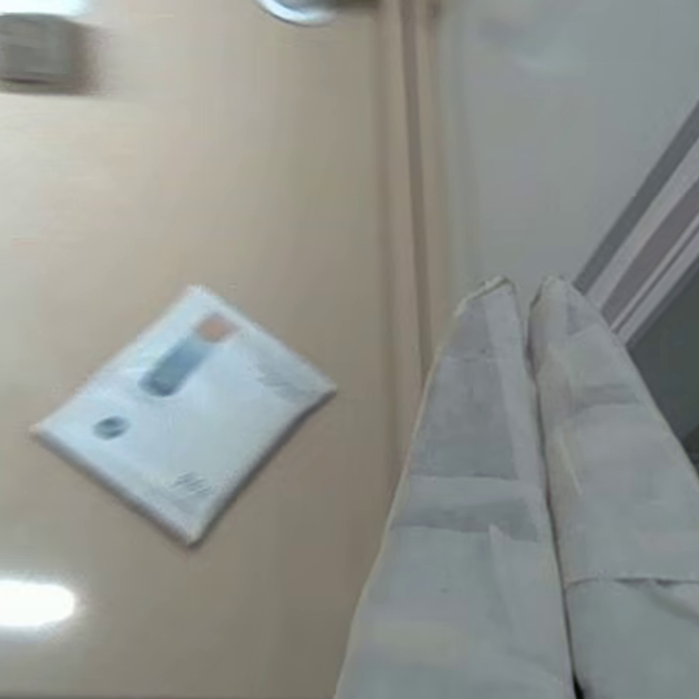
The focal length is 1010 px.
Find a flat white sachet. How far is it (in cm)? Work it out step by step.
Location: (182, 408)
Opposite edges: (120, 351), (256, 474)
Span in the image = sqrt((256 - 120)^2 + (474 - 351)^2) = 183 px
Physical span: about 10.4 cm
Depth = focal length * physical span / span in the image = 1010 * 10.4 / 183 = 57.4 cm
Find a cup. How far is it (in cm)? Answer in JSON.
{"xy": [19, 8], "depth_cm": 59.3}
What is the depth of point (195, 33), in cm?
71.3
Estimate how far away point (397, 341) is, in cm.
61.0
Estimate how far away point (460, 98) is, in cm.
67.0
